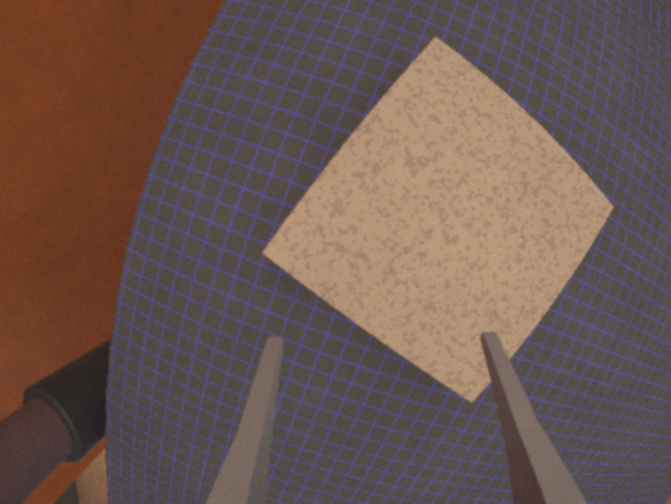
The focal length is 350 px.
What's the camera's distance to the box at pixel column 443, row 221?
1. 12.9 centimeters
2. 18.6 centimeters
2.

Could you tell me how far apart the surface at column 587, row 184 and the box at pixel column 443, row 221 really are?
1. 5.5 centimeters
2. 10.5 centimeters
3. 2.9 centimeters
2.

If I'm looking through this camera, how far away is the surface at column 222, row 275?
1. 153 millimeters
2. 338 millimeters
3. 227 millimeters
3.

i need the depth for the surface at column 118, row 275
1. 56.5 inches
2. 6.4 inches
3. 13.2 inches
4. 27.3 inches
4.

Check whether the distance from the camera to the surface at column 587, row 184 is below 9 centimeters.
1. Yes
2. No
2.

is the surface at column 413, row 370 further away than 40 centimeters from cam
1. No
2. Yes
1.

